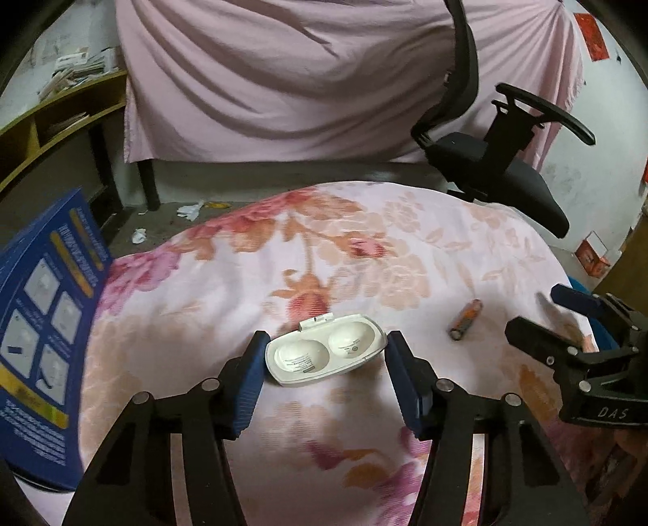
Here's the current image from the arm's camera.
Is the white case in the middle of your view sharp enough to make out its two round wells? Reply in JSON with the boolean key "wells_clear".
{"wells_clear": true}
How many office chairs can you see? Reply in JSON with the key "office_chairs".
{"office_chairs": 1}
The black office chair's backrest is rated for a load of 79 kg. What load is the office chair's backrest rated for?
The office chair's backrest is rated for 79 kg.
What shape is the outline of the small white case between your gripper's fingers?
It is an oval with rounded ends.
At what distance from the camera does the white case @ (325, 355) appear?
About 108 millimetres.
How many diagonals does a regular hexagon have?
A regular hexagon has nine diagonals.
